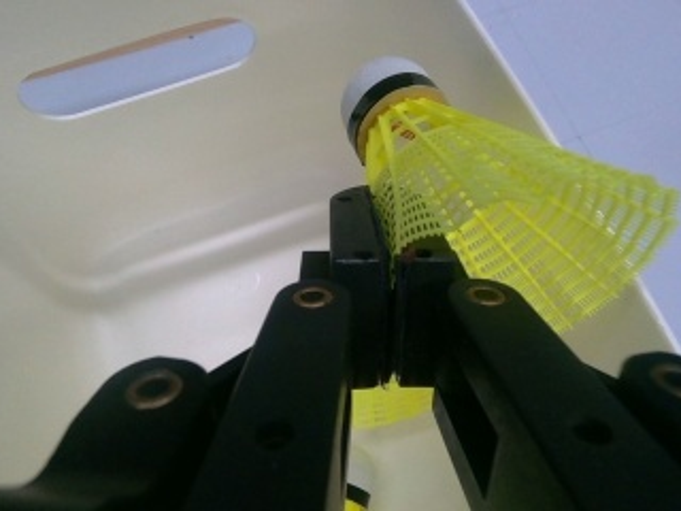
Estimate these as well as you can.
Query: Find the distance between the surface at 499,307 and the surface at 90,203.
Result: That's roughly 20.8 cm.
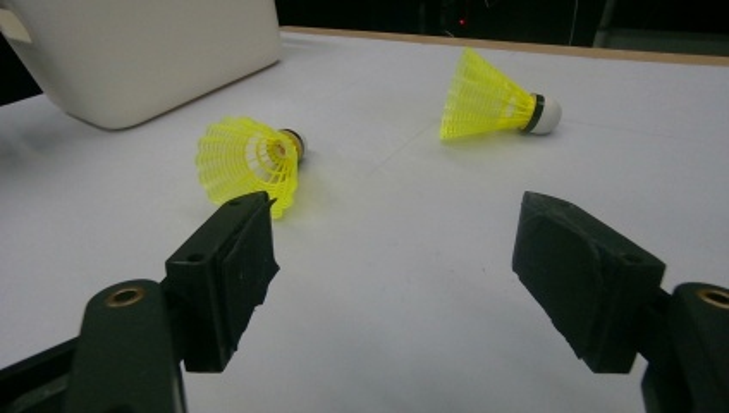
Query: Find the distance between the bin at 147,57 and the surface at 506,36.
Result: That's roughly 153.1 cm.
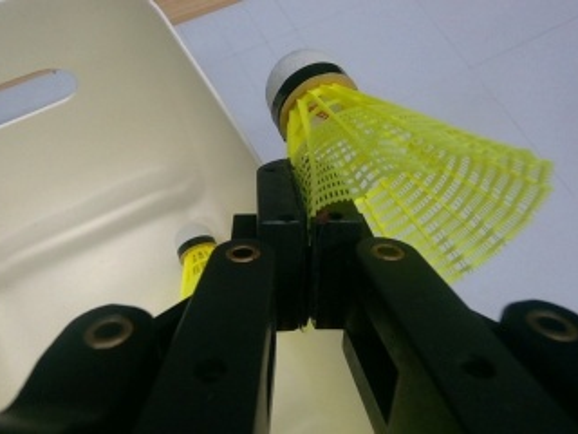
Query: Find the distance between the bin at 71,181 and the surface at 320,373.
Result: That's roughly 21.2 cm.
